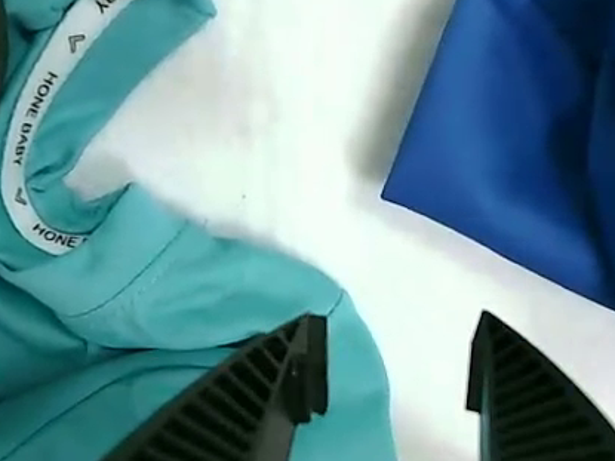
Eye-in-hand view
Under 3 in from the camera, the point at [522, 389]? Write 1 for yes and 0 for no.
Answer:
0
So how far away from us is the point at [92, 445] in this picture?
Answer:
It's 8.0 in away.
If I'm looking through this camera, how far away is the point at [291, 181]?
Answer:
7.8 in, roughly.
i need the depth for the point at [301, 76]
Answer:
Roughly 7.4 in.
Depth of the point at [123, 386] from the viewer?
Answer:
That's 8.1 in.
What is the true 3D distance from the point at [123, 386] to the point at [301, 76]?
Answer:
Somewhere around 4.2 in.
